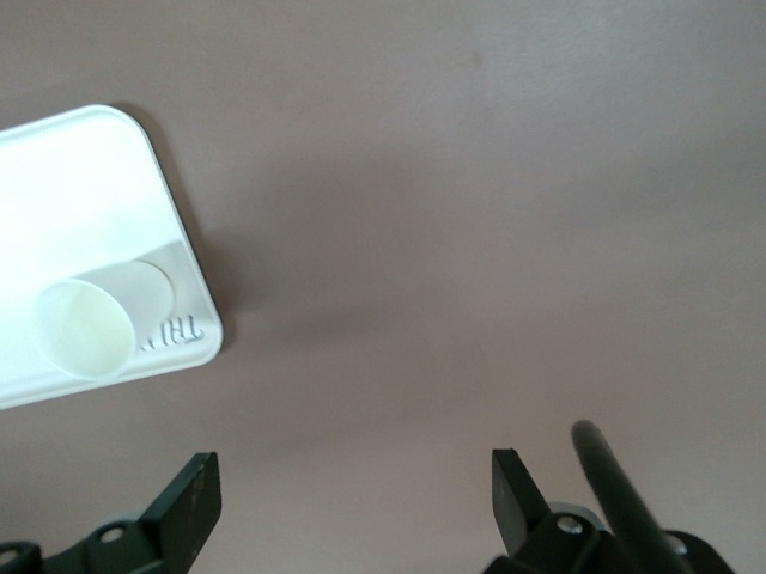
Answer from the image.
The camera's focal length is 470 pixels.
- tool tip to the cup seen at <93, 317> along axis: 202 millimetres
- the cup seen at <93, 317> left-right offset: 216 millimetres to the left
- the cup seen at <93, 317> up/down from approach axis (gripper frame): 14 millimetres up
